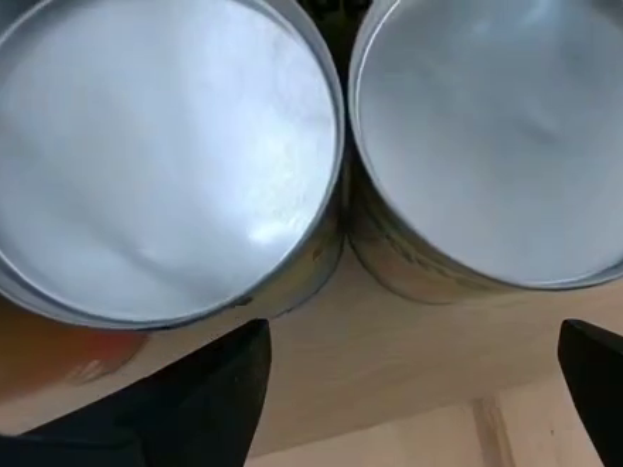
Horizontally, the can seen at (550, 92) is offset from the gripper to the right.
